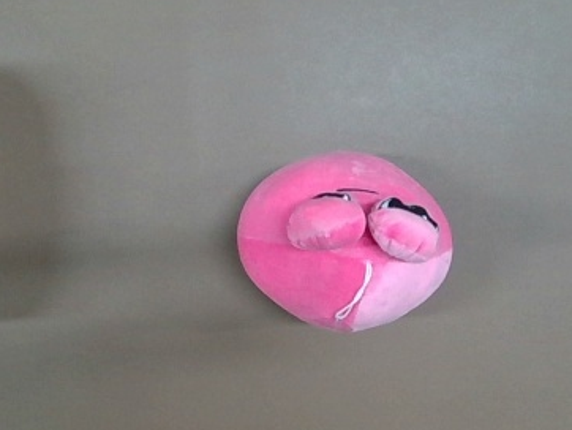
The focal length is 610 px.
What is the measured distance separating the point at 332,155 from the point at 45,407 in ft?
1.327

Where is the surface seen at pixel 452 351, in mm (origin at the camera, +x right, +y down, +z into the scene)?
(171, 140, 615)

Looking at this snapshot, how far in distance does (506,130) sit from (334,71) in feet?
0.575

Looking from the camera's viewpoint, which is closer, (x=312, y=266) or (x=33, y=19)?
(x=312, y=266)

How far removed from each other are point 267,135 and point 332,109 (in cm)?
6.7

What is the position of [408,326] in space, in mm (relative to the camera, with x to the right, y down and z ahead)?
(125, 113, 614)

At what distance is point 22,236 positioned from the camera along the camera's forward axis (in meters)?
0.621

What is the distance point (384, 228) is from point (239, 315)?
0.799 feet

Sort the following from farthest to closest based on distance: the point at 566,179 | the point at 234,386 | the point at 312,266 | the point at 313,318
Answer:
the point at 234,386
the point at 566,179
the point at 313,318
the point at 312,266

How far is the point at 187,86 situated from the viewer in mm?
598

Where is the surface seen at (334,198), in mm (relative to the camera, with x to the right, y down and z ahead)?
(34, -11, 429)

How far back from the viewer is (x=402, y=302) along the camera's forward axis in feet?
1.615

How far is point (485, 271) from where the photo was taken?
1.980ft

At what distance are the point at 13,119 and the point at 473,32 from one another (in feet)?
1.481

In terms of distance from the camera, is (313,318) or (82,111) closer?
(313,318)

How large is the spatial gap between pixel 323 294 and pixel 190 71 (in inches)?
10.24

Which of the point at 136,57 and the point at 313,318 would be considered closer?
the point at 313,318

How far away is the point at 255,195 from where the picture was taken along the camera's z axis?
534 millimetres

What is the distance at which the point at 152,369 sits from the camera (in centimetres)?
63.1

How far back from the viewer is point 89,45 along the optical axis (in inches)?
23.53

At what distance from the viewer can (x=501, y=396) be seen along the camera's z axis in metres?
0.618

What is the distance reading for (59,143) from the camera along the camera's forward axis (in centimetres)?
60.9

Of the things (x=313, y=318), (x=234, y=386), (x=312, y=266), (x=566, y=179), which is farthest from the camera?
(x=234, y=386)
